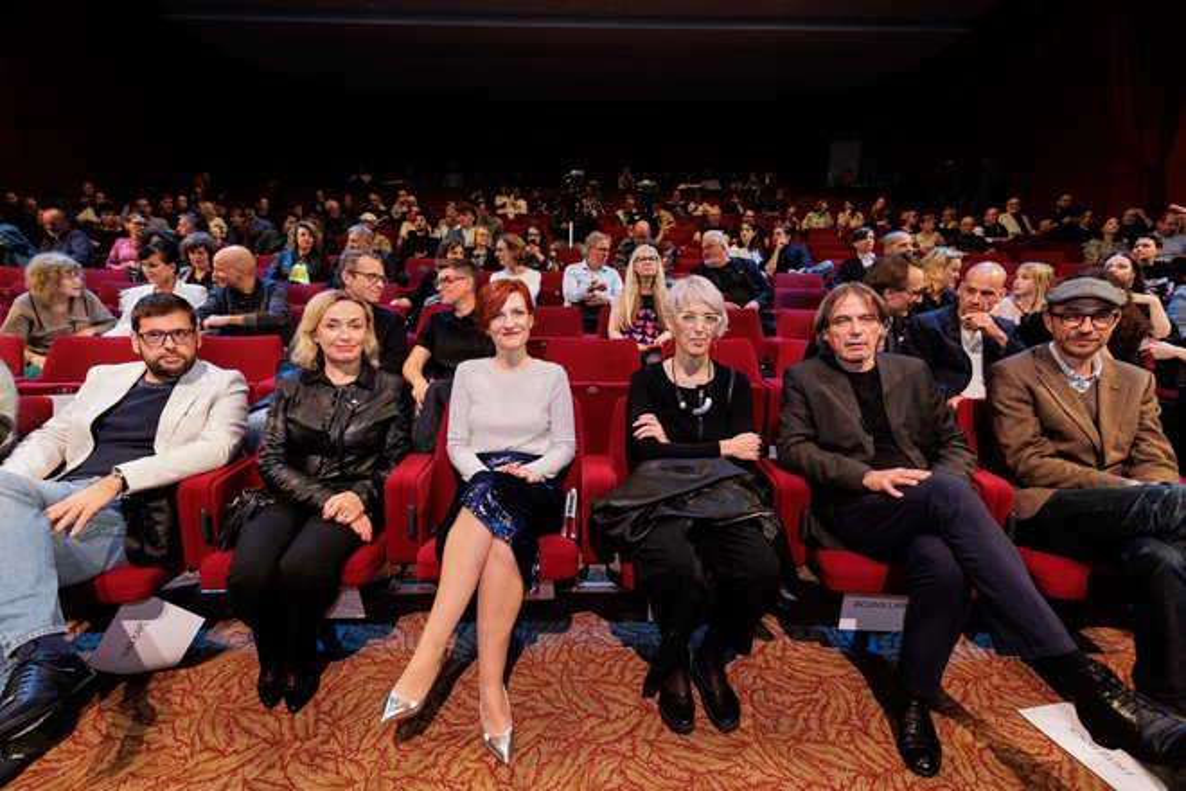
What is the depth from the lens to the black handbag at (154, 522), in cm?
159.1
